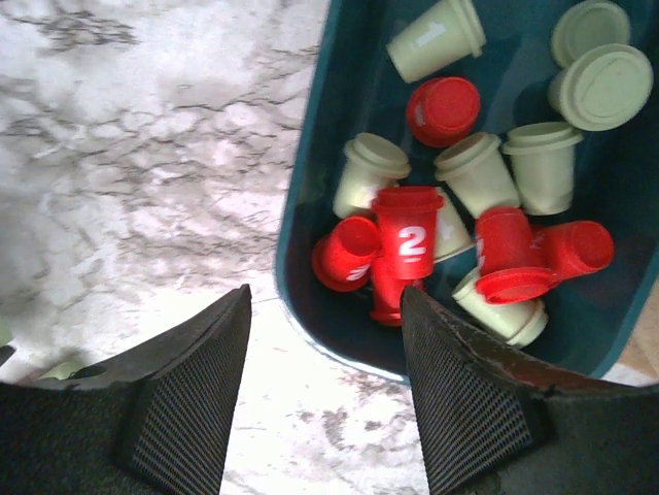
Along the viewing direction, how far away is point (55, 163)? The depth is 11.0 inches.
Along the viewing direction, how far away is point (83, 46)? The depth is 10.2 inches.
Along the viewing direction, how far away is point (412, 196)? The depth is 7.5 inches.
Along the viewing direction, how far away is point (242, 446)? The depth is 11.7 inches.
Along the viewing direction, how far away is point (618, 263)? The depth is 7.4 inches.
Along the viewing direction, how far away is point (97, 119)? The depth is 10.5 inches.
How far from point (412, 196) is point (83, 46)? Just about 9.3 inches.
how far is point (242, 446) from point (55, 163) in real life I'd say 9.5 inches.
